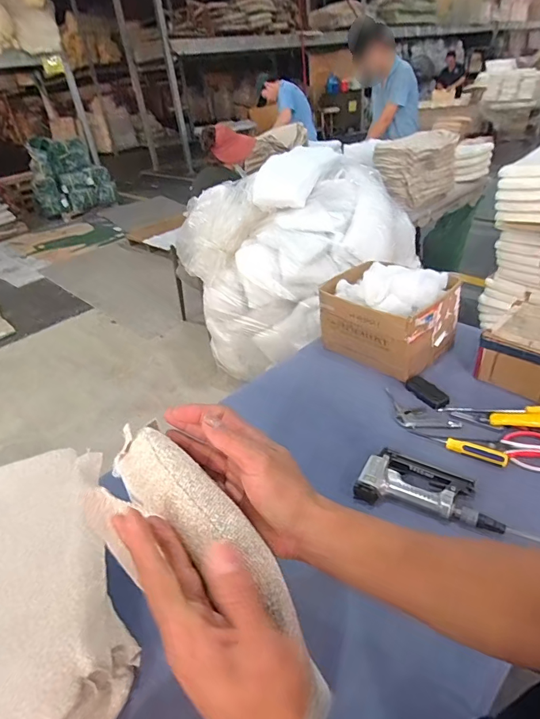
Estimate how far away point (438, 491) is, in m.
0.758
